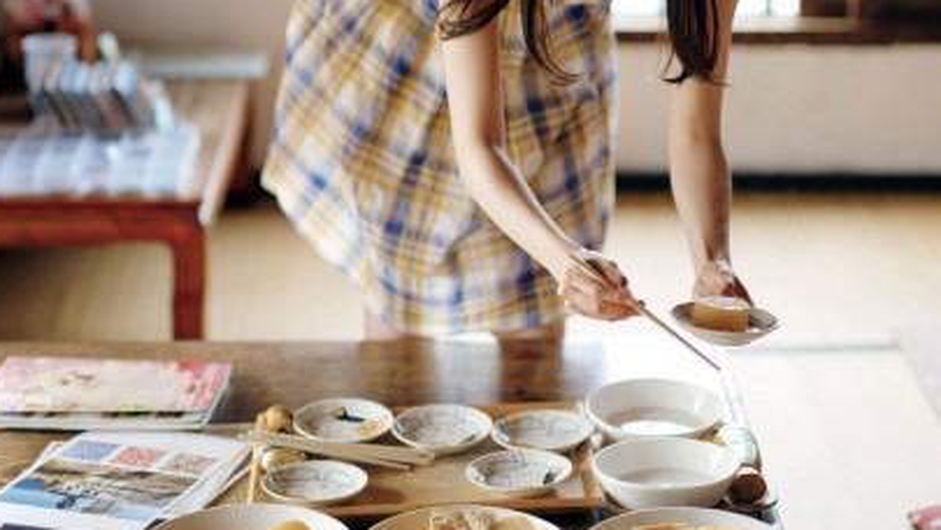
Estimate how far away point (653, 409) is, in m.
2.039
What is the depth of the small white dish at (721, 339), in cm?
194.8
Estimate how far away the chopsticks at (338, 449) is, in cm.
193.8
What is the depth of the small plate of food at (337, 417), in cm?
202.9
